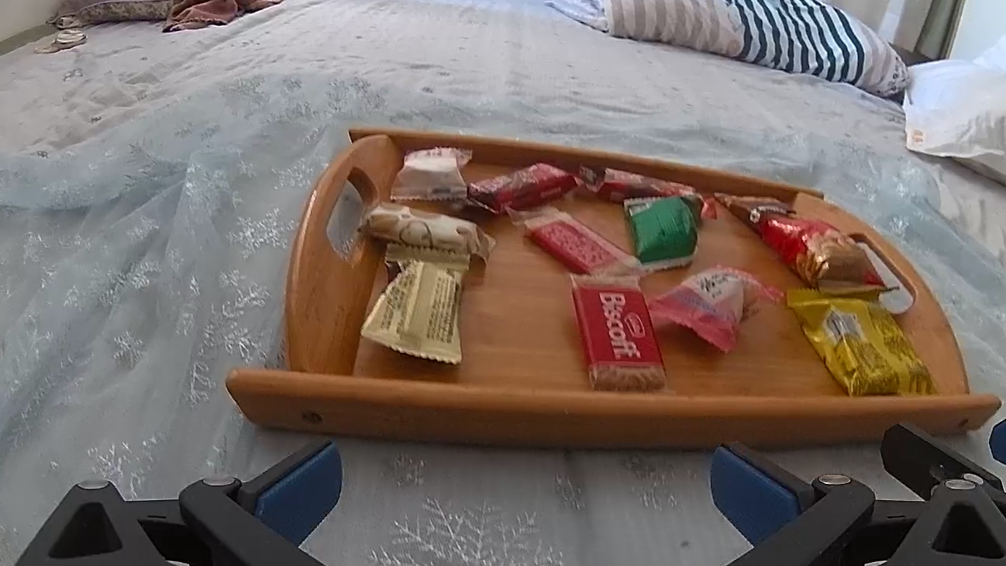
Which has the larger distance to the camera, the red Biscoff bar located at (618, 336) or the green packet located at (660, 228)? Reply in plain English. The green packet is further away.
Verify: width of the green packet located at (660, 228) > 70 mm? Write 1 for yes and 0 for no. 0
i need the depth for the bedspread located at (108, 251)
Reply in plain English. 250 mm.
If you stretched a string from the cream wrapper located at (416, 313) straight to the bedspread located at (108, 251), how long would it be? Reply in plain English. Roughly 181 mm.
